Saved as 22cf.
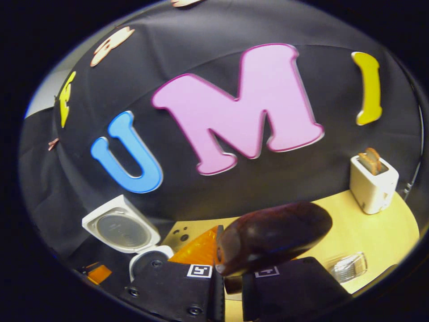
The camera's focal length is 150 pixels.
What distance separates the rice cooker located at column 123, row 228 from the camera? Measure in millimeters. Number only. 351
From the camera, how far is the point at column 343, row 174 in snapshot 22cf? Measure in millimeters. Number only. 366
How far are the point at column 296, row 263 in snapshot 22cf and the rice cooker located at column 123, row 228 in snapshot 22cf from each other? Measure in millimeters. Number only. 492
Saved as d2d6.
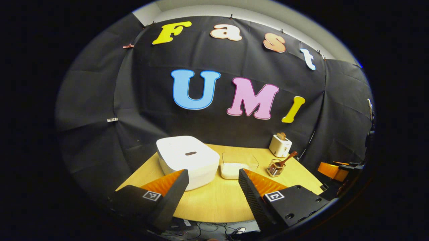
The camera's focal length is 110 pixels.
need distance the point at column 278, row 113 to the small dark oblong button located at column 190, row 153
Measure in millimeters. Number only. 736
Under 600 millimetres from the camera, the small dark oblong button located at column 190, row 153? Yep.
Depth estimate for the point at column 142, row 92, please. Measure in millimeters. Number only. 686
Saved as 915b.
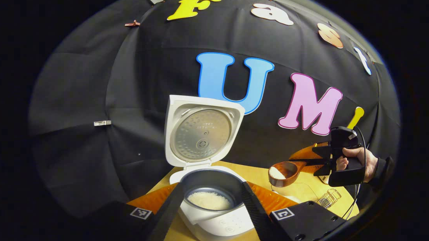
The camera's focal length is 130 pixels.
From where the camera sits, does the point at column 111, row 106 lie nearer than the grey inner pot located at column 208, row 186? Nope.
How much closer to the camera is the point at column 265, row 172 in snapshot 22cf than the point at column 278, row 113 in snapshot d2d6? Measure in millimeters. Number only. 357
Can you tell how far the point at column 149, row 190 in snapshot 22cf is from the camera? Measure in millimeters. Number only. 486
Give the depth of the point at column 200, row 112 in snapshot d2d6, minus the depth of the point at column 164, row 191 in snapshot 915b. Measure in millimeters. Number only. 666
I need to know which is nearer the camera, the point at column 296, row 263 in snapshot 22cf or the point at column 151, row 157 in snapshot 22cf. point at column 296, row 263 in snapshot 22cf
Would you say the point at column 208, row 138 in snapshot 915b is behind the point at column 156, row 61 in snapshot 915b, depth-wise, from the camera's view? Nope.
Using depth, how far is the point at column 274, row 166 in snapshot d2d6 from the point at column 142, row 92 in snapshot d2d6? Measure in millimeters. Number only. 1115
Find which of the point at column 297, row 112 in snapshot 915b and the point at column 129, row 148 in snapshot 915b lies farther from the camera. point at column 129, row 148 in snapshot 915b
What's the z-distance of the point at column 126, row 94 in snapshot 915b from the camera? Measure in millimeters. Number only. 555
